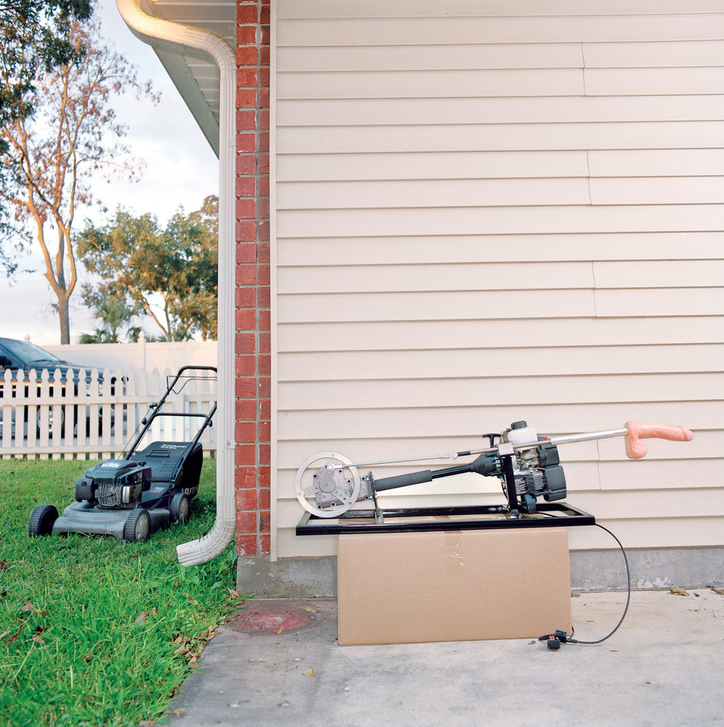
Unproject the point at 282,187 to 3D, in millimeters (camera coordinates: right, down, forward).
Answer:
(-406, -901, 3082)

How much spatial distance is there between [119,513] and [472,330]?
2.80 metres

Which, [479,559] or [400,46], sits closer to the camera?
[479,559]

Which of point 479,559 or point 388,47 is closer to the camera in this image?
point 479,559

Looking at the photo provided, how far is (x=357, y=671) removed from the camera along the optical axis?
2.18m

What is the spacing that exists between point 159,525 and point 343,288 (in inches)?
92.7

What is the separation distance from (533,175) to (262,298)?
5.07 feet

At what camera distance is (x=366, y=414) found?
3.03 metres

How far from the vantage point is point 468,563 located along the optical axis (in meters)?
2.44

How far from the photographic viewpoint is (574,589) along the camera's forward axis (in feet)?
9.93

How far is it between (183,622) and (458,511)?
1.28 metres

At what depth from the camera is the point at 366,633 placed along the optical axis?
242 cm

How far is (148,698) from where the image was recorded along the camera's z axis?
6.29 ft

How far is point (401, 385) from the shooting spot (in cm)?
304

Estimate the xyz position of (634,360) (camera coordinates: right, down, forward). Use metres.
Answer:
(1.40, -0.01, 3.10)

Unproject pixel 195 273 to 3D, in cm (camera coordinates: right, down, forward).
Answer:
(-586, -316, 2120)

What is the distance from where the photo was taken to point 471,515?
2865mm

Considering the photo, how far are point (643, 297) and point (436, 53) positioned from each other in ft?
5.49

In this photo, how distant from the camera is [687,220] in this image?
3168 millimetres

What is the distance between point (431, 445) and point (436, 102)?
5.85 ft

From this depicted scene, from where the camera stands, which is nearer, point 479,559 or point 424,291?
point 479,559
